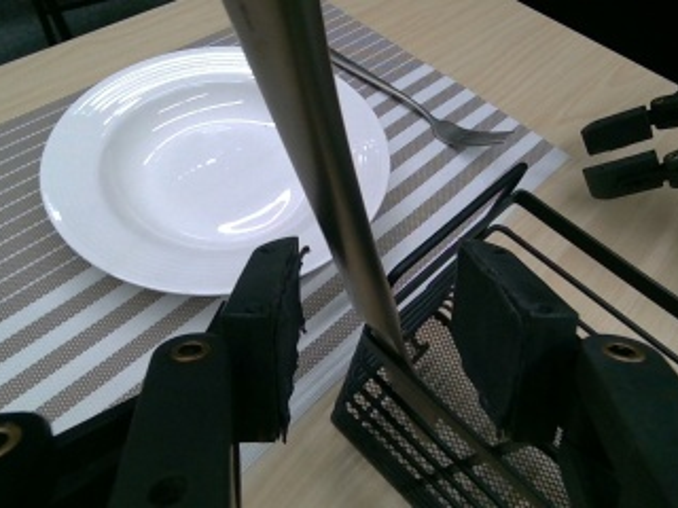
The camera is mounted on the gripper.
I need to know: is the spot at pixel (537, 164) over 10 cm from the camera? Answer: yes
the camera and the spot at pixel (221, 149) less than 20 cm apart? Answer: no
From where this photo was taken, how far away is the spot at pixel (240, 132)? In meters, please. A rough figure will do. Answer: approximately 0.33 m
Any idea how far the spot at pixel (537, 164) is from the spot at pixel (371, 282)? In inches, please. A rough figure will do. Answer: approximately 12 in
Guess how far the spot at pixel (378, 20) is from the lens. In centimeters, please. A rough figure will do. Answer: approximately 44 cm
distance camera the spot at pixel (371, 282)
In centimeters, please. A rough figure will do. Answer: approximately 10 cm
